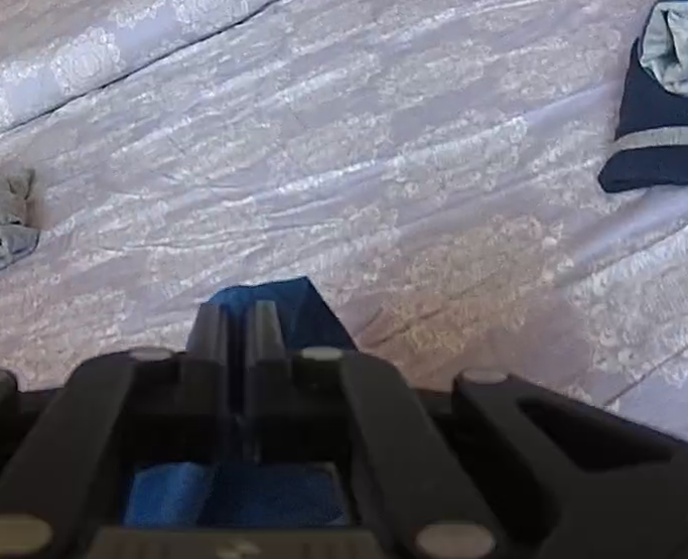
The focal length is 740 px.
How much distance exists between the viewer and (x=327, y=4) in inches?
32.44

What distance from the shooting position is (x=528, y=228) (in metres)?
0.409

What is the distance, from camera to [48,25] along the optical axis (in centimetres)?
105.8

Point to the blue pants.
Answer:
[300, 301]

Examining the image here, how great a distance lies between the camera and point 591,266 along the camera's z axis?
0.363 metres

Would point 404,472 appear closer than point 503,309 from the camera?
Yes

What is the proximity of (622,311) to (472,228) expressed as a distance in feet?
0.394

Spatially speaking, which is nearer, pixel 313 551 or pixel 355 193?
pixel 313 551

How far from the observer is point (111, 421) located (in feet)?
0.260

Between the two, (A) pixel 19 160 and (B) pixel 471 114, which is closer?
(B) pixel 471 114

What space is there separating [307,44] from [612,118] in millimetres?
394

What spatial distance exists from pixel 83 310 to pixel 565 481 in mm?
502

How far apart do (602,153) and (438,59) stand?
0.734 feet

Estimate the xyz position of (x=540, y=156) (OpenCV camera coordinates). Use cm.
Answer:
(12.3, -7.3, 45.6)

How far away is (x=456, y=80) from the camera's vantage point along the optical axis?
0.574 m

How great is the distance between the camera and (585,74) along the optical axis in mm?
500

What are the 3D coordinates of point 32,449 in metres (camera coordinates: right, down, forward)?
(-0.031, 0.018, 0.071)

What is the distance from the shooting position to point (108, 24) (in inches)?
35.67
